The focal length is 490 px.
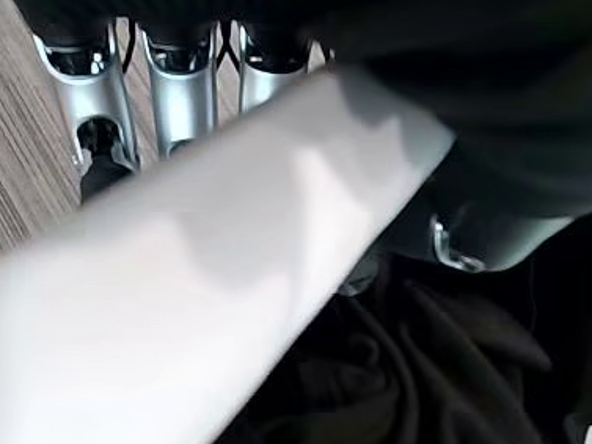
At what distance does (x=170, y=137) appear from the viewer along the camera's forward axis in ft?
0.436

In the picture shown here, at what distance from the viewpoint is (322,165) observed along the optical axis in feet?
0.220

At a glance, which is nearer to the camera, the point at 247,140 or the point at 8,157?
the point at 247,140

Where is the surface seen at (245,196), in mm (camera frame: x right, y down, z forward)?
(-7, -3, 63)

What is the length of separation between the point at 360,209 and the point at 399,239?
35 mm

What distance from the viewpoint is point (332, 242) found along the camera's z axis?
2.67 inches

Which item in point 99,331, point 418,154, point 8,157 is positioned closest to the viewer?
point 99,331

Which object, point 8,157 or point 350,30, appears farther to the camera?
point 8,157

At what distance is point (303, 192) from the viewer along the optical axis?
66 mm

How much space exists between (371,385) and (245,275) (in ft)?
0.189

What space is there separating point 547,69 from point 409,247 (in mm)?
50

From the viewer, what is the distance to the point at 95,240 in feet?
0.190

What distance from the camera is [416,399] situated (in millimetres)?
107

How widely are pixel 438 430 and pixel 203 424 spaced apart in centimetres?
5.9

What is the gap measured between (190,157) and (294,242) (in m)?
0.019

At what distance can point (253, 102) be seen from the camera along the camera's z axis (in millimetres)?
128

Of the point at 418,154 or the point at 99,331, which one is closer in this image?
the point at 99,331

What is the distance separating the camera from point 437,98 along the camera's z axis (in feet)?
0.220

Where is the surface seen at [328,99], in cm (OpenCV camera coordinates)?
(0.5, -1.8, 7.1)

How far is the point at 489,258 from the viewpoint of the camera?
98 mm

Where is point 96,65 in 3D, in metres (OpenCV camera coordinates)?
(-0.046, -0.036, 0.108)

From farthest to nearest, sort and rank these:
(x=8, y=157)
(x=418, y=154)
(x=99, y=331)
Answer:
(x=8, y=157) > (x=418, y=154) > (x=99, y=331)
